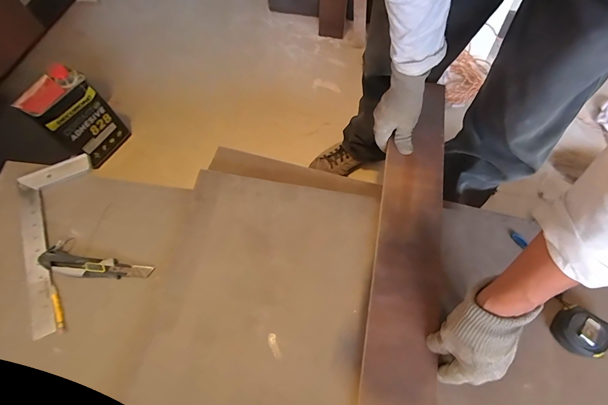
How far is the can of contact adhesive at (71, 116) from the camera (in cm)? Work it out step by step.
Opposite edges: (36, 80), (112, 155)
True size parallel to the image plane ≈ 32.2 cm
Apparent size = √((112 − 36)² + (155 − 80)²) = 107 px
Focal length ≈ 320 px
Distance = focal length × true size ÷ apparent size = 320 × 32.2 ÷ 107 = 96.3 cm
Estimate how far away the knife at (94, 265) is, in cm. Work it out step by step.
Opposite edges: (40, 255), (146, 278)
True size parallel to the image plane ≈ 18.3 cm
Apparent size = √((146 − 40)² + (278 − 255)²) = 108 px
Distance = focal length × true size ÷ apparent size = 320 × 18.3 ÷ 108 = 54.2 cm
